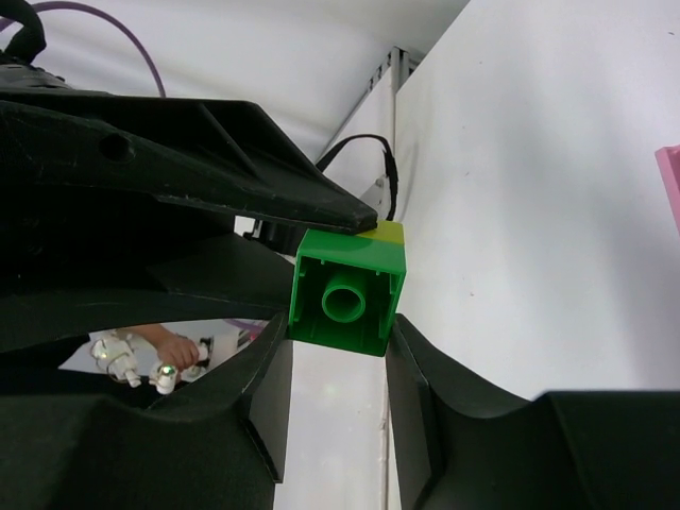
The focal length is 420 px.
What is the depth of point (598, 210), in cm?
27.4
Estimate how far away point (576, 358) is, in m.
0.265
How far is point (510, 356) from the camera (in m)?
0.315
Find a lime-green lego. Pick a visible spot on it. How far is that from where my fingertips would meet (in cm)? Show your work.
Where the fingertips would meet: at (339, 321), depth ≈ 14.9 cm
Lime-green lego: at (347, 284), depth ≈ 12.5 cm
Ahead = object depth − fingertip depth = 12.5 − 14.9 = -2.4 cm
Right of the fingertips ≈ 0.3 cm
Down from the fingertips ≈ -1.4 cm
Distance = √(ahead² + right² + down²) = √((-2.4)² + 0.3² + (-1.4)²) = 2.8 cm
